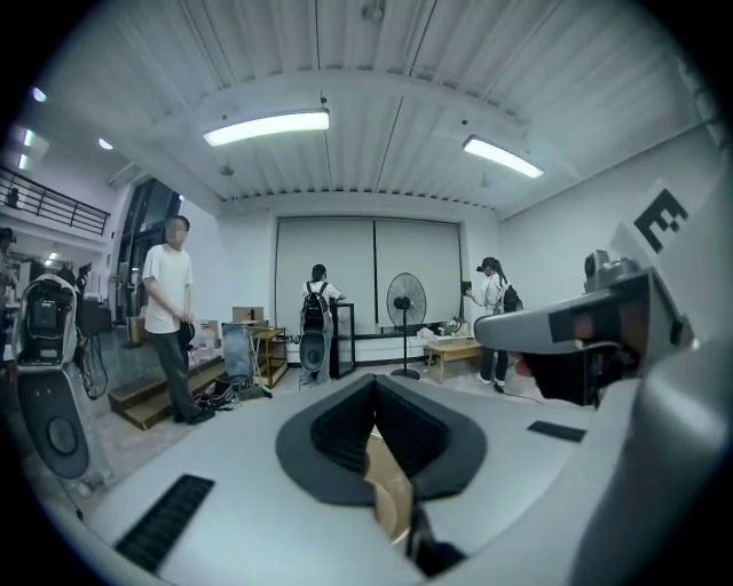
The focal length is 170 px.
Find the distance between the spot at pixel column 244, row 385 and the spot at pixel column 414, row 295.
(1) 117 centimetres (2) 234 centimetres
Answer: 2
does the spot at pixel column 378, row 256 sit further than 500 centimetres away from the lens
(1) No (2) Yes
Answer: 1
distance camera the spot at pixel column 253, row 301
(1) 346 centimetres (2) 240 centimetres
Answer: 2
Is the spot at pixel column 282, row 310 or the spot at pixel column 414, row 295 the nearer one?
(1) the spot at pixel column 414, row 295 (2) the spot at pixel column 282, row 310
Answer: 1
